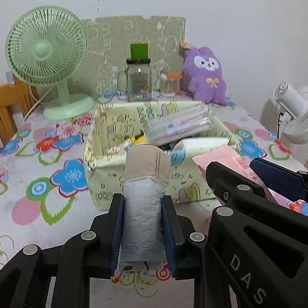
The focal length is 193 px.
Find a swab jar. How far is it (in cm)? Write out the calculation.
Location: (168, 84)
Endpoints: (159, 82), (179, 87)
Size in the image = sqrt((179 - 159)^2 + (87 - 82)^2) = 21 px
True size ≈ 6.7 cm
Distance from the camera = focal length * true size / size in the image = 193 * 6.7 / 21 = 61.6 cm
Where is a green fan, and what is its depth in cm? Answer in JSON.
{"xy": [47, 56], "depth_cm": 37.3}
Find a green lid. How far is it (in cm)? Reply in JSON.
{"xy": [139, 51], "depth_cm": 48.7}
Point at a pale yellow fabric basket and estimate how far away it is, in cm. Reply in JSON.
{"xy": [104, 181], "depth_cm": 21.8}
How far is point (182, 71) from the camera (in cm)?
63.4
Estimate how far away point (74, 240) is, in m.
0.074
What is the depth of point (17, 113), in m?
0.648
